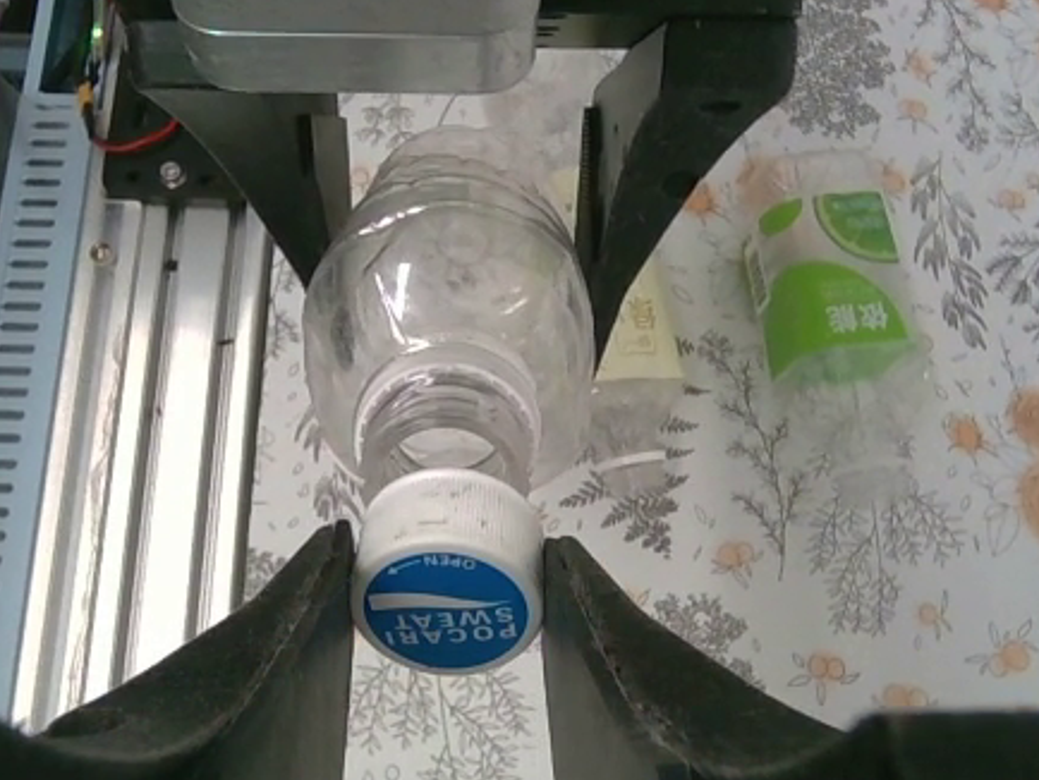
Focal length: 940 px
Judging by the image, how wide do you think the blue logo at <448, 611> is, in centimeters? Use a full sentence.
The blue logo at <448, 611> measures 2 cm across.
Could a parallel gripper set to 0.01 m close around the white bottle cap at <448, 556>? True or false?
False.
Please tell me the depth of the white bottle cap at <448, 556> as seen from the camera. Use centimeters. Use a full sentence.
The white bottle cap at <448, 556> sits 13 cm from the camera.
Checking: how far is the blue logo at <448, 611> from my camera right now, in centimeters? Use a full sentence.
Looking through the camera, the blue logo at <448, 611> is about 13 cm away.
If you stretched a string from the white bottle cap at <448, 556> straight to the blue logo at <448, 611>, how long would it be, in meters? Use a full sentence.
Measured point to point, the white bottle cap at <448, 556> and the blue logo at <448, 611> are 0.01 m apart.
